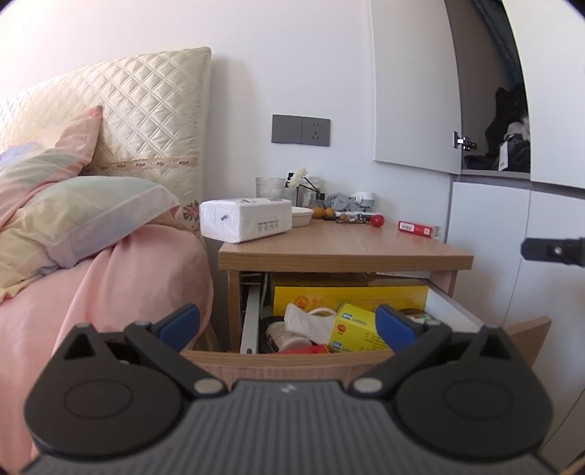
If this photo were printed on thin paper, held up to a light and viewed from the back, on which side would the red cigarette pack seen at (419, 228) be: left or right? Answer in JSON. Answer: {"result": "left"}
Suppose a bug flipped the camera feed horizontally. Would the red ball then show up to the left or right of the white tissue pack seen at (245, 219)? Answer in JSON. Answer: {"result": "left"}
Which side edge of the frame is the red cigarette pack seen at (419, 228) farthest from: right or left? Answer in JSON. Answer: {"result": "left"}
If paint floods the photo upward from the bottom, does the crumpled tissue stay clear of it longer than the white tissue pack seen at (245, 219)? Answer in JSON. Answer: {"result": "no"}
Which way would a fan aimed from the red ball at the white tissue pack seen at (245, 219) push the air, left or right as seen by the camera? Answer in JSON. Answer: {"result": "left"}
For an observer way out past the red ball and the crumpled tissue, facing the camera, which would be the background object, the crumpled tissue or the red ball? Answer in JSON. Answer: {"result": "the crumpled tissue"}
